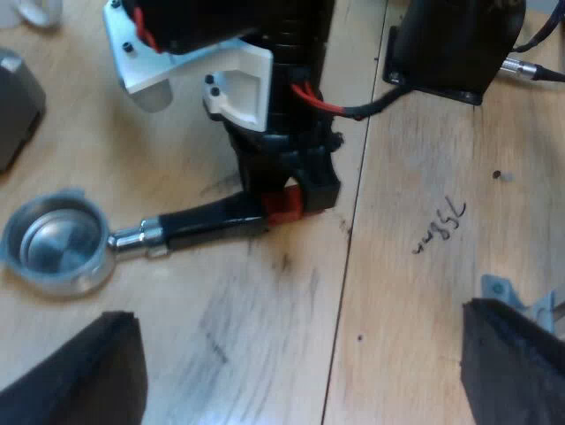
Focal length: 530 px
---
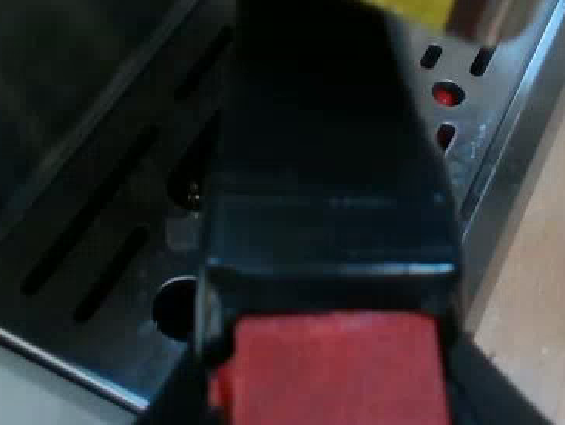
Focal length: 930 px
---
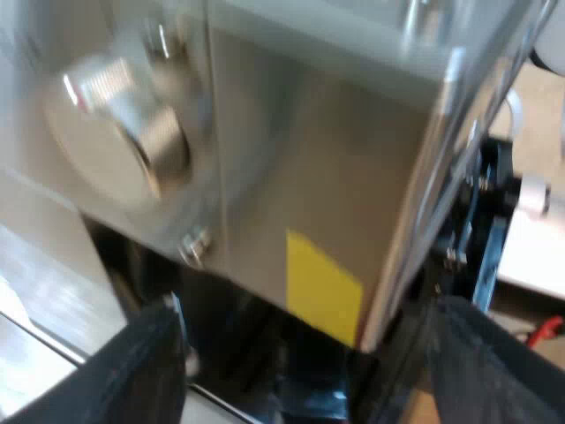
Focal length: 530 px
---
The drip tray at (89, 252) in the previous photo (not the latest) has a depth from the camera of 25.7 cm.
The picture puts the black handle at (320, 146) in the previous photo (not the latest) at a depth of 10.2 cm.
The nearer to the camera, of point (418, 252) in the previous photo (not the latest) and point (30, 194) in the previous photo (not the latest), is point (418, 252) in the previous photo (not the latest).
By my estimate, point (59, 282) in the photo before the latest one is 25.1 cm from the camera.
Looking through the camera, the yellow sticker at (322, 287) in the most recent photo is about 16.5 cm away.
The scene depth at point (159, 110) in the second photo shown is 28.9 cm.
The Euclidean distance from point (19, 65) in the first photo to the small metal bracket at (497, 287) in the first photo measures 36.9 cm.
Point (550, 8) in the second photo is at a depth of 33.8 cm.
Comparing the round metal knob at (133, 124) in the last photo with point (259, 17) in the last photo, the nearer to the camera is point (259, 17) in the last photo.
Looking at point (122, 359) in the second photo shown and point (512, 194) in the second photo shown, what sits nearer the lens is point (122, 359) in the second photo shown.
